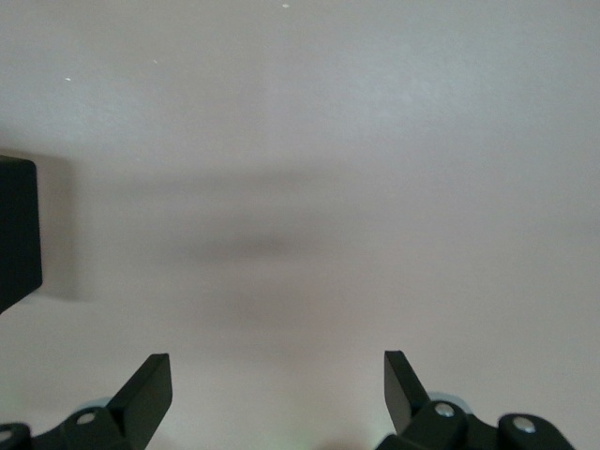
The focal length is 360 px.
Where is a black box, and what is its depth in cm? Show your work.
Position in the image: (20, 216)
Opposite edges: (21, 159), (21, 298)
Size in the image = 298 - 159 = 139 px
True size: about 21.3 cm
Depth = focal length * true size / size in the image = 360 * 21.3 / 139 = 55.2 cm
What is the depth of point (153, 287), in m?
0.602
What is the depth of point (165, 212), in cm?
56.6
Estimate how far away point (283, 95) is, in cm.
50.6
